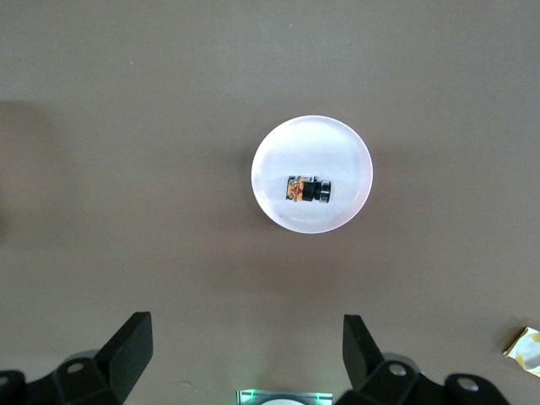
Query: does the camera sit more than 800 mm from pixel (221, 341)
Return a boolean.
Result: False
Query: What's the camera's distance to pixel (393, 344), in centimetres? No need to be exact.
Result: 61 cm.
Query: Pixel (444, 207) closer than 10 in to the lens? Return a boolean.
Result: False
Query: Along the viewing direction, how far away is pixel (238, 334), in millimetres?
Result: 625 mm.
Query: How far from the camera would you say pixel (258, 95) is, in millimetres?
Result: 486 mm.
